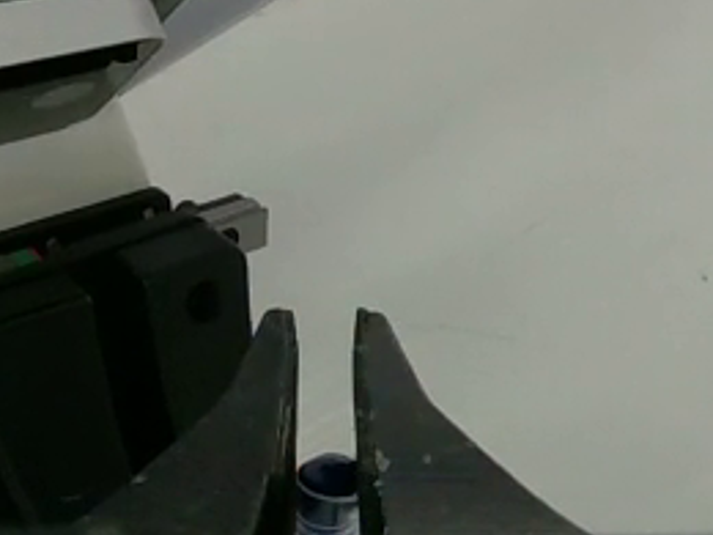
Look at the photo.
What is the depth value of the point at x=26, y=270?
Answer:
It's about 0.176 m away.
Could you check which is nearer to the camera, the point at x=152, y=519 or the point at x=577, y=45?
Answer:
The point at x=152, y=519 sits closer.
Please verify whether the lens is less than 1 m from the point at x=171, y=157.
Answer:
yes
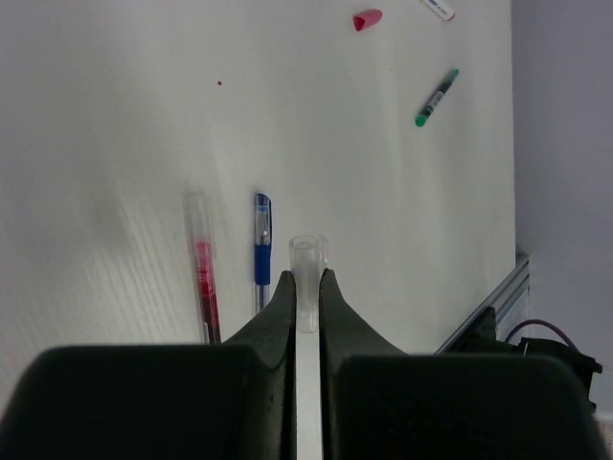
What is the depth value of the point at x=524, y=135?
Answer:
It's about 0.688 m away.
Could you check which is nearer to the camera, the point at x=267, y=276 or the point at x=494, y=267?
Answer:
The point at x=267, y=276 sits closer.
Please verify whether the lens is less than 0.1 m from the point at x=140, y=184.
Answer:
no
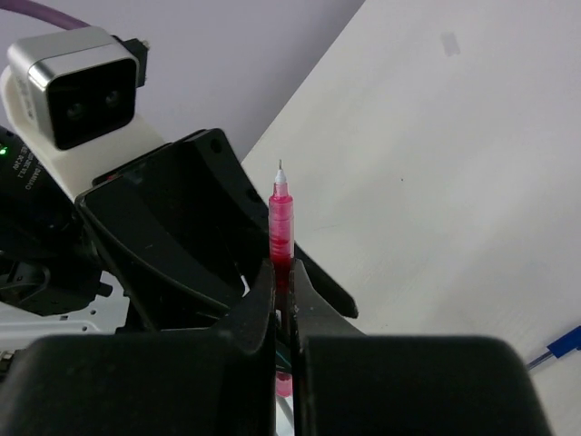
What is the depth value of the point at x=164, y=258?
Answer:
It's about 0.152 m away.
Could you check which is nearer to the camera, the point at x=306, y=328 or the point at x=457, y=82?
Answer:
The point at x=306, y=328 sits closer.
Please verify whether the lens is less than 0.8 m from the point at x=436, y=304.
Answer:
yes
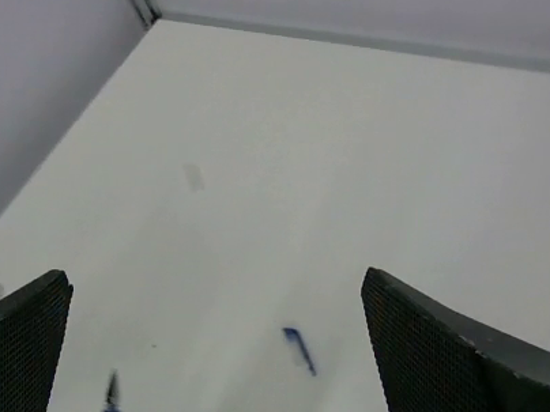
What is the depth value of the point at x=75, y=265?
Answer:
It's about 0.596 m away.
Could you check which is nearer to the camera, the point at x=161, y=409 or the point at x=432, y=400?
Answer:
The point at x=432, y=400 sits closer.
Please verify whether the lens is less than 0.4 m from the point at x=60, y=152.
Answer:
no
